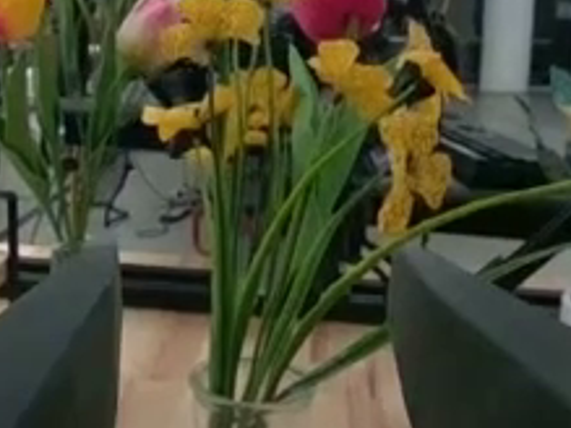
Along the camera's viewing axis, pixel (43, 288) is 3.5 inches out.
Between pixel (447, 358) and pixel (454, 290), the distance is 0.3 inches.
Of pixel (447, 358) and pixel (175, 327), the more distant from the viewpoint is pixel (175, 327).
